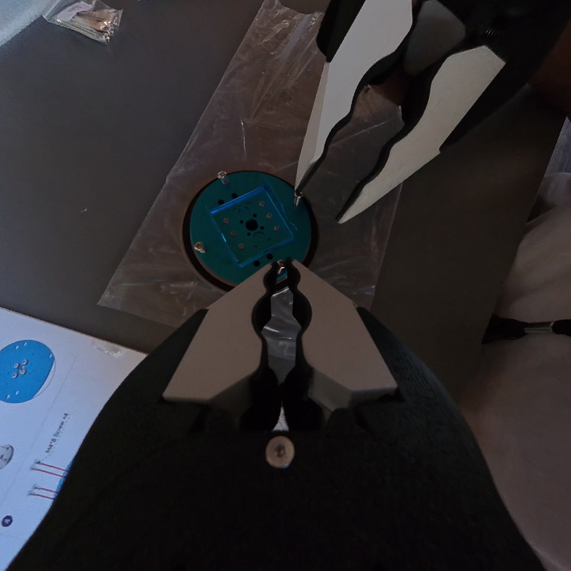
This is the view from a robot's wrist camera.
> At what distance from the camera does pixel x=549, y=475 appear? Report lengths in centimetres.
13.1cm
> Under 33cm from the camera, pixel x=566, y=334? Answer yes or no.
yes
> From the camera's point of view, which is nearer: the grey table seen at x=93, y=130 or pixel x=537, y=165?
the grey table seen at x=93, y=130
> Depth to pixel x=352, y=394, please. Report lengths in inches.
2.6in
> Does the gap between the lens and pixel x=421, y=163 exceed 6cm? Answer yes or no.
yes
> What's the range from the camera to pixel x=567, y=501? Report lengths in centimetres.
12.3cm
